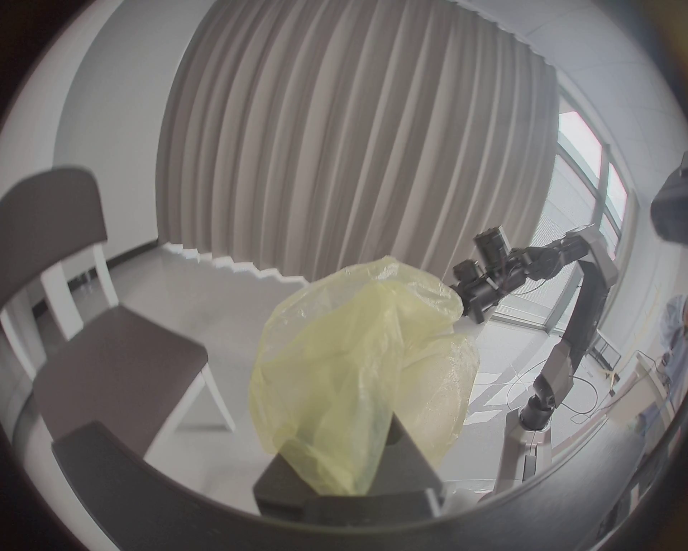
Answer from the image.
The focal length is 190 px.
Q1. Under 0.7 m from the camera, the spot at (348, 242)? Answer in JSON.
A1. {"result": false}

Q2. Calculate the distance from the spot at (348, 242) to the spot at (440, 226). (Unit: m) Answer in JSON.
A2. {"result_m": 0.66}

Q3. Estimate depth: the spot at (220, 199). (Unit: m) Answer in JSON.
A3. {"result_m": 1.19}

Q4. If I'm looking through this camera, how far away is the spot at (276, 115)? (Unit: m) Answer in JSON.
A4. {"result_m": 0.88}

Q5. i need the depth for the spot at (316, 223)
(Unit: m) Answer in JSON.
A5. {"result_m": 1.26}

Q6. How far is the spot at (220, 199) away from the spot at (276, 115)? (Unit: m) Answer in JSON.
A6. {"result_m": 0.74}

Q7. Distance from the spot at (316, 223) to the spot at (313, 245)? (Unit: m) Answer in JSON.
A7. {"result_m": 0.17}

